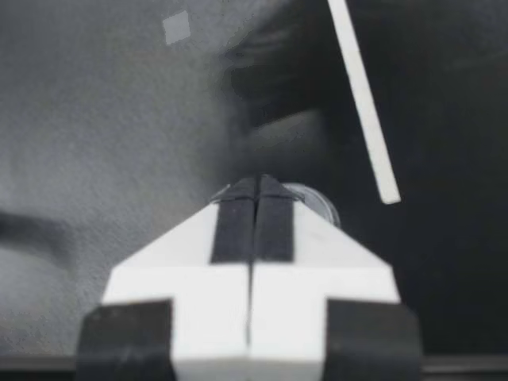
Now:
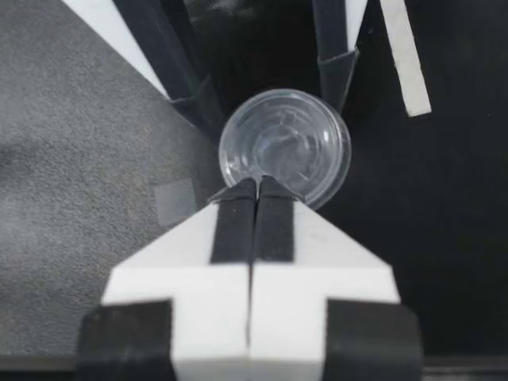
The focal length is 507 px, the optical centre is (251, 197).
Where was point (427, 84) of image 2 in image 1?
[396, 177]
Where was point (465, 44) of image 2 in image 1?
[422, 148]
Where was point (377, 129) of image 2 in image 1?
[360, 209]
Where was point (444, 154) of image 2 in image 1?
[409, 227]
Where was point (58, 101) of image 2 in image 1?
[120, 186]
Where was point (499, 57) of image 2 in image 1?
[447, 158]
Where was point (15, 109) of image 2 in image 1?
[86, 191]
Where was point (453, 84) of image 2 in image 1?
[415, 177]
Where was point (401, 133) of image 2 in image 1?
[378, 212]
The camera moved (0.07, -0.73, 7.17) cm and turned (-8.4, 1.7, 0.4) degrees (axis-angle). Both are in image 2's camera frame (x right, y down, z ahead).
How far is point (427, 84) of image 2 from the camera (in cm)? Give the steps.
Same point in image 1: (396, 177)
Lens distortion: small
With the camera's turn undone = (396, 177) rotated by (8.4, -1.7, -0.4) degrees = (382, 101)
Disparity in x = 382 - 427 = -45 px
Pixels from centre = 382 - 251 = 131 px
Depth = (focal length · move right - pixels from centre · move ahead) / disparity = (507 · 0.07 - 131 · 7.17) / (-45) = (35.49 - 939.27) / (-45) = -903.78 / (-45) = 20.1 cm
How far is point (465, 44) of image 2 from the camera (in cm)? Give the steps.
Same point in image 1: (422, 148)
Lens distortion: small
With the camera's turn undone = (422, 148) rotated by (8.4, -1.7, -0.4) degrees = (409, 71)
Disparity in x = 409 - 465 = -56 px
Pixels from centre = 409 - 251 = 158 px
Depth = (focal length · move right - pixels from centre · move ahead) / disparity = (507 · 0.07 - 158 · 7.17) / (-56) = (35.49 - 1132.86) / (-56) = -1097.37 / (-56) = 19.6 cm
